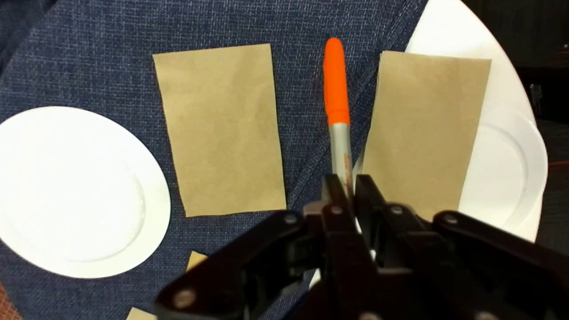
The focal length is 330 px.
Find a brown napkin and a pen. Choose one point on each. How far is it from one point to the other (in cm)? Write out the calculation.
Brown napkin: pixel (431, 87), depth ≈ 30.2 cm
Pen: pixel (338, 114), depth ≈ 17.4 cm
Offset in the image plane ≈ 11.5 cm
Depth offset = 30.2 - 17.4 = 12.8 cm
Straight-line distance = √(offset in the image plane² + depth offset²) = √(11.5² + 12.8²) = 17.2 cm
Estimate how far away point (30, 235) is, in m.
0.343
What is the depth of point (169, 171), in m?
0.329
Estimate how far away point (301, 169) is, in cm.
33.2
